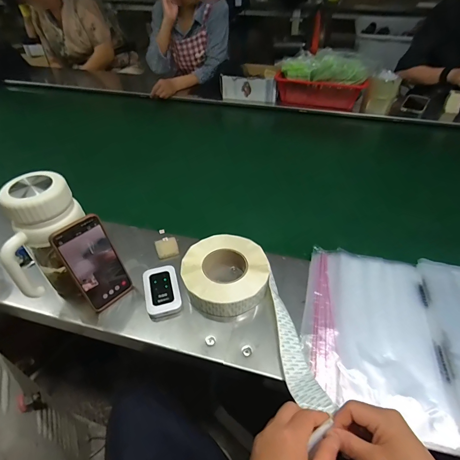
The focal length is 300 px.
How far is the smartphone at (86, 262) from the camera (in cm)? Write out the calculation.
Opposite edges: (71, 224), (113, 303)
Physical size across the view ~ 14.8 cm
Apparent size = sqrt((113 - 71)**2 + (303 - 224)**2) = 89 px
Distance = focal length * physical size / apparent size = 300 * 14.8 / 89 = 49.9 cm
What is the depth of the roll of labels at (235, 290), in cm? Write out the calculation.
Opposite edges: (221, 234), (304, 408)
Physical size across the view ~ 31.5 cm
Apparent size = sqrt((304 - 221)**2 + (408 - 234)**2) = 193 px
Distance = focal length * physical size / apparent size = 300 * 31.5 / 193 = 49.0 cm
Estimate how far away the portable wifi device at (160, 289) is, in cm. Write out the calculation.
Opposite edges: (155, 267), (165, 317)
Physical size across the view ~ 8.9 cm
Apparent size = sqrt((165 - 155)**2 + (317 - 267)**2) = 51 px
Distance = focal length * physical size / apparent size = 300 * 8.9 / 51 = 52.4 cm
